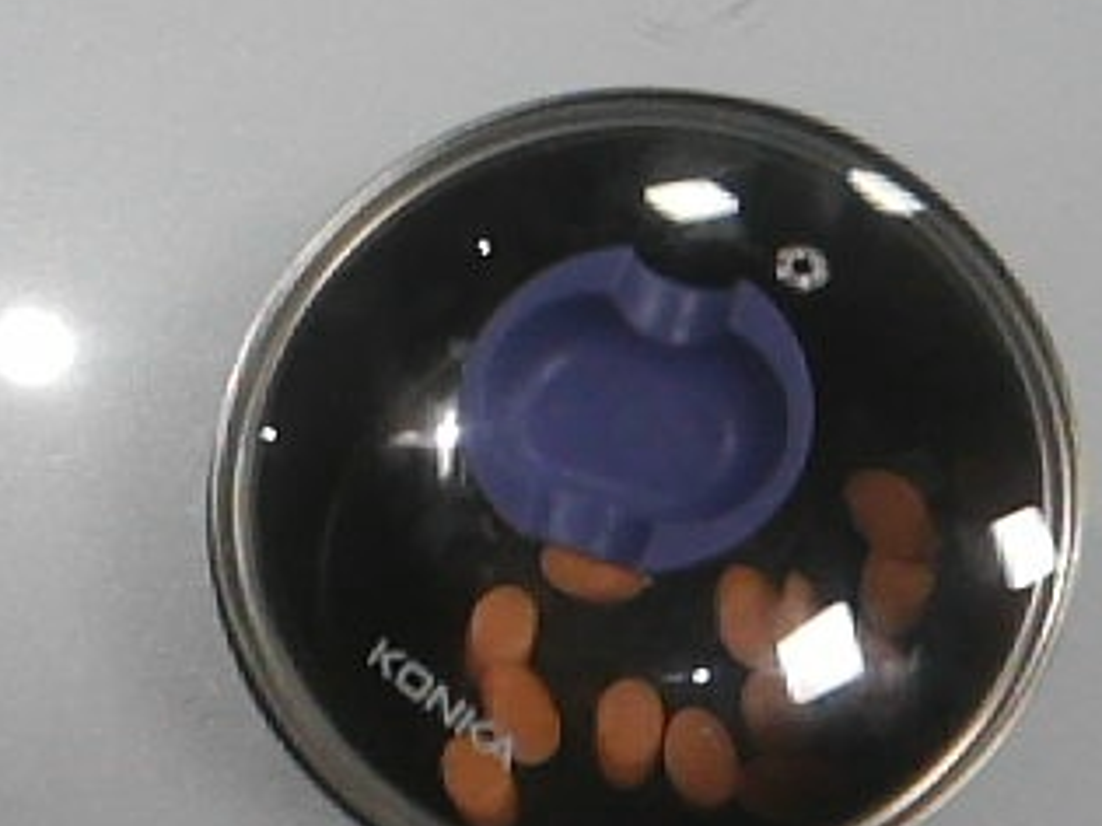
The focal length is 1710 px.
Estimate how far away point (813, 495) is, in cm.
33.9
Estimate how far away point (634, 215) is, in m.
0.36
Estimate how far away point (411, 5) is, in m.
0.47
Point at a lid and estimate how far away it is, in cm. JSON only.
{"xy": [641, 481], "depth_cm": 30.1}
